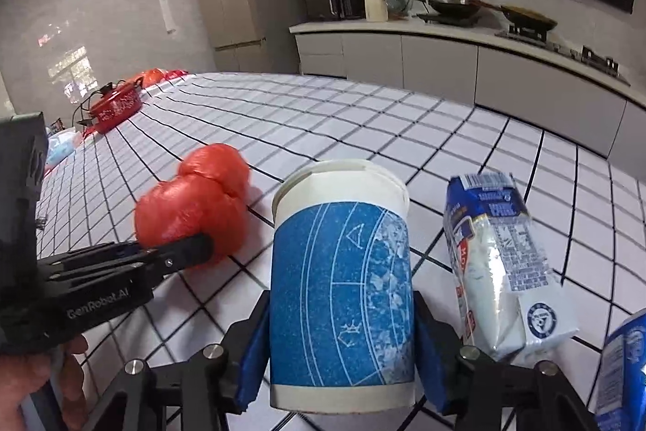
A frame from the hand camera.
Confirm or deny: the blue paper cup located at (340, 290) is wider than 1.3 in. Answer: yes
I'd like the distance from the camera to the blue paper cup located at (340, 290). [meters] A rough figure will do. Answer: 0.09 m
